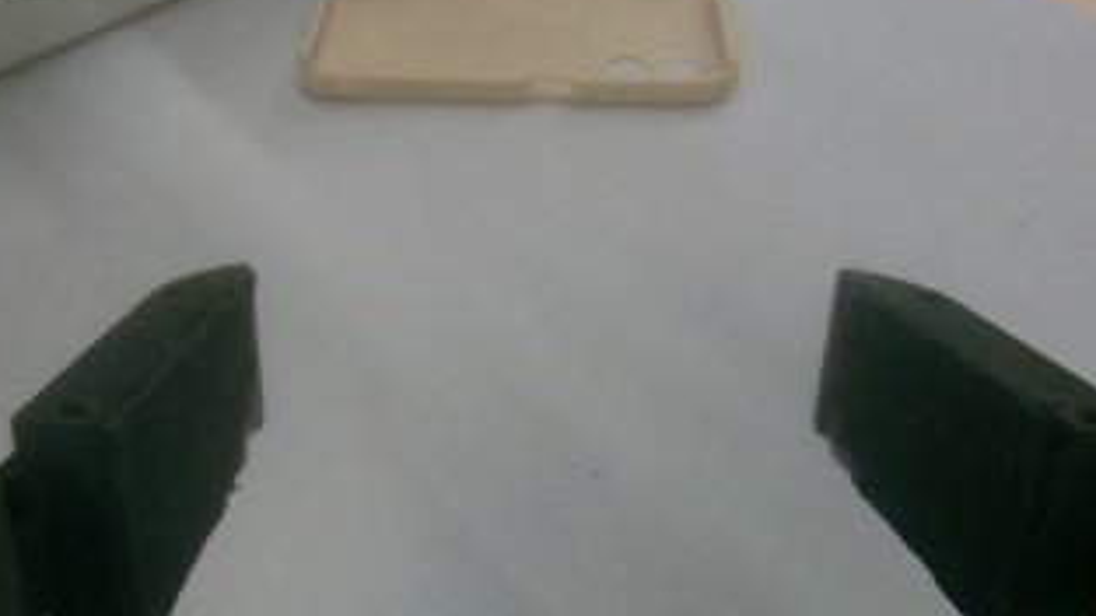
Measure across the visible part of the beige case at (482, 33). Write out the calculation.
Physical span ≈ 16.6 cm
Endpoints: (313, 33), (730, 33)
Span in the image = 730 - 313 = 417 px
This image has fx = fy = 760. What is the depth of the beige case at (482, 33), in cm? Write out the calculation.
Distance from the camera = focal length · physical span / span in the image = 760 · 16.6 / 417 = 30.3 cm
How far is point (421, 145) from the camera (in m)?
0.271
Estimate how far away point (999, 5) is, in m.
0.298
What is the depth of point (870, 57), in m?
0.285
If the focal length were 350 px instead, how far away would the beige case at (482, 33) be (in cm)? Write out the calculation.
Distance from the camera = focal length · physical span / span in the image = 350 · 16.6 / 417 = 13.9 cm
